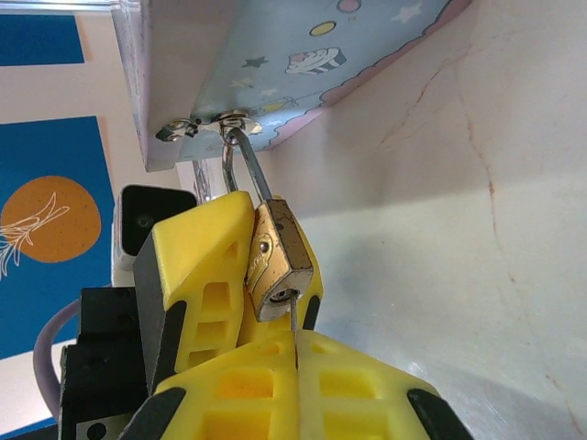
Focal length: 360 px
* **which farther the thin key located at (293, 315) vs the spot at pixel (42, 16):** The spot at pixel (42, 16)
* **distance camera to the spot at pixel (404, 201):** 11.9 cm
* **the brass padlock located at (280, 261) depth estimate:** 9.6 cm
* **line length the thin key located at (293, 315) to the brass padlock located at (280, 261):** 2.1 cm
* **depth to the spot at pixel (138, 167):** 72.8 cm
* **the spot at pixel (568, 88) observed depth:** 6.9 cm
